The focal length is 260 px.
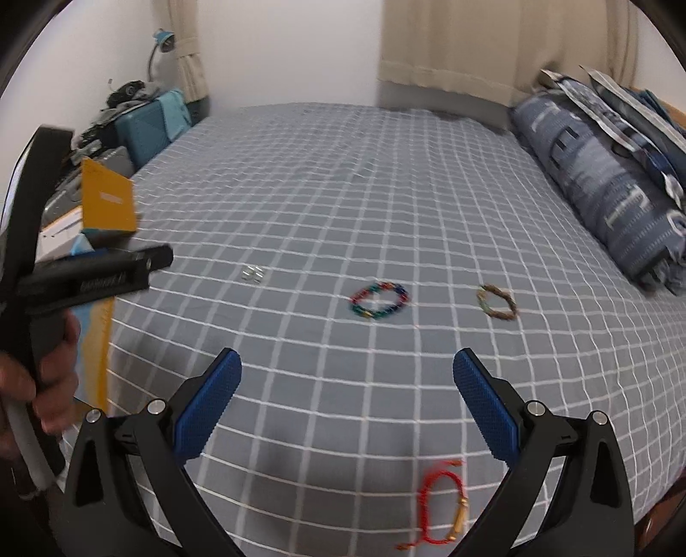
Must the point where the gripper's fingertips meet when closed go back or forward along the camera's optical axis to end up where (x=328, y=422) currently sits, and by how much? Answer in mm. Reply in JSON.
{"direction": "forward", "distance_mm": 90}

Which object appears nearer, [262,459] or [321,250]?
[262,459]

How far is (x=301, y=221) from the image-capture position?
447 mm

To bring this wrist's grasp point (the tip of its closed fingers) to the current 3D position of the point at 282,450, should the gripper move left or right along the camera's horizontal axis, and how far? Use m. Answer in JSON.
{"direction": "left", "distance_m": 0.063}

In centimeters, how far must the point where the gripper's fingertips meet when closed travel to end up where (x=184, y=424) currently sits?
8.7

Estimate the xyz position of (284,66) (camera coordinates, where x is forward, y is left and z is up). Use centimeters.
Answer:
(83.5, 28.3, 91.7)

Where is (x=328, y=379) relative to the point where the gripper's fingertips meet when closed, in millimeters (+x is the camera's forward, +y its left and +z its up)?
(120, 23, -63)

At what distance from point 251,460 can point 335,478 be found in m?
0.078

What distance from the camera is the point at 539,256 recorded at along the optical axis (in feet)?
1.311

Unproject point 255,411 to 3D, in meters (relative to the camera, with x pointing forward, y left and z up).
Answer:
(0.223, 0.092, -0.129)

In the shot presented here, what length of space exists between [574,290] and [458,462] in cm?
35.6

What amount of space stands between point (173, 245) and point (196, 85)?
0.983 metres

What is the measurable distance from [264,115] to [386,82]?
0.515 meters

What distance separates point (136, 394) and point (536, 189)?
991 mm

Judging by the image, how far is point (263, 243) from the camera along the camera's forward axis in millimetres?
398

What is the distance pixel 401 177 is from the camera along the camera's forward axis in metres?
0.597

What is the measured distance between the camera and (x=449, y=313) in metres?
0.308

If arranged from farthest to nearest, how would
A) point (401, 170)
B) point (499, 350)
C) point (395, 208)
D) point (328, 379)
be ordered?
1. point (401, 170)
2. point (395, 208)
3. point (499, 350)
4. point (328, 379)

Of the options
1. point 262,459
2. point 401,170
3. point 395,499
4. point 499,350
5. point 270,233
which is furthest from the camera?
point 401,170

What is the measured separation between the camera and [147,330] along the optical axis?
270 millimetres

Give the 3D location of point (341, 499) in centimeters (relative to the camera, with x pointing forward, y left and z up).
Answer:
(16.7, 0.8, -18.7)

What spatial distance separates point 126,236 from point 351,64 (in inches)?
39.61

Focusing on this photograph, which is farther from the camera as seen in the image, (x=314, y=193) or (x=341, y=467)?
(x=314, y=193)

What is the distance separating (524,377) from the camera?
9.58 inches

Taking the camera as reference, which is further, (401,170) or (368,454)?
(401,170)

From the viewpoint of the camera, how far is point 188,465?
0.173 metres

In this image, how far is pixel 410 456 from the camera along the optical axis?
0.196 metres
